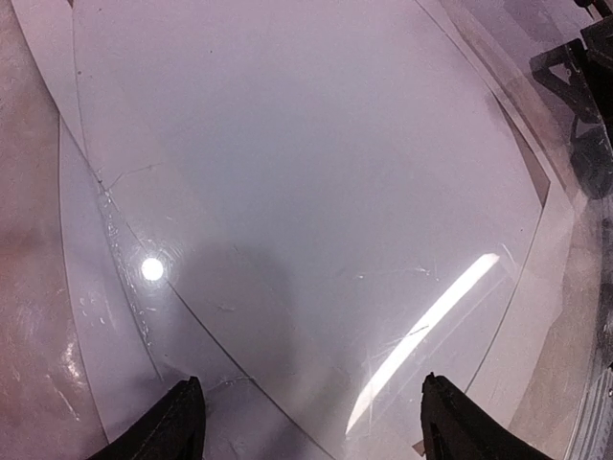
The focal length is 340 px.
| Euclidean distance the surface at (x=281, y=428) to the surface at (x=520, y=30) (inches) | 19 |
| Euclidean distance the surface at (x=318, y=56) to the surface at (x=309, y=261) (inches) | 4 |
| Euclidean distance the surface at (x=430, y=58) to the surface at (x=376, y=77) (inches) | 3 |
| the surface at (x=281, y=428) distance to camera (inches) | 4 |
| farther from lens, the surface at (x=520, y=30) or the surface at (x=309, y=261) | surface at (x=520, y=30) |
